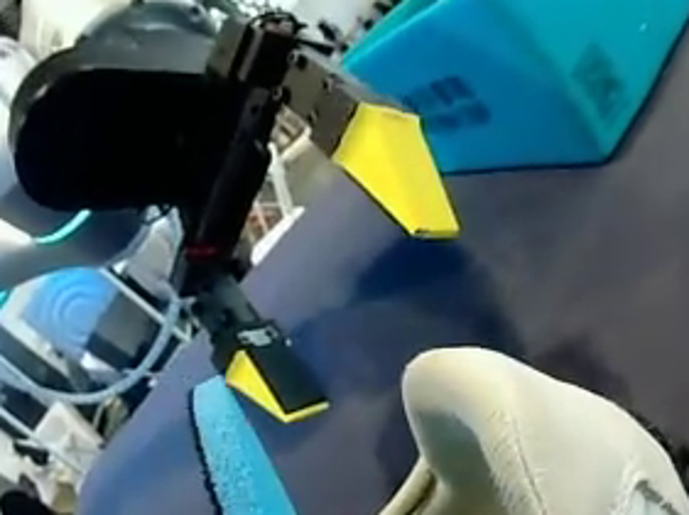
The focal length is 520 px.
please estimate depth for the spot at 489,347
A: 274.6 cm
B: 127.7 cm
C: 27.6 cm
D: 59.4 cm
C
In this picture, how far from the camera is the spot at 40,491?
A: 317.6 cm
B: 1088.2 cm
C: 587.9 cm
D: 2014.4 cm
A
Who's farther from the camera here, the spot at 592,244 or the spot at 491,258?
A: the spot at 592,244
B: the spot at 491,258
B
